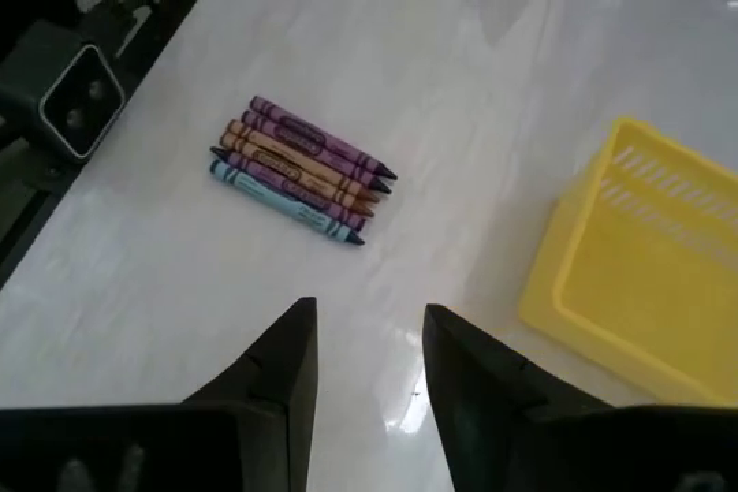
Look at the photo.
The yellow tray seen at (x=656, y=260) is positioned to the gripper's right.
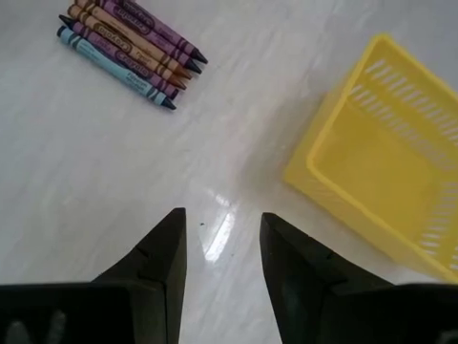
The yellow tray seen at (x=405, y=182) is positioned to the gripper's right.
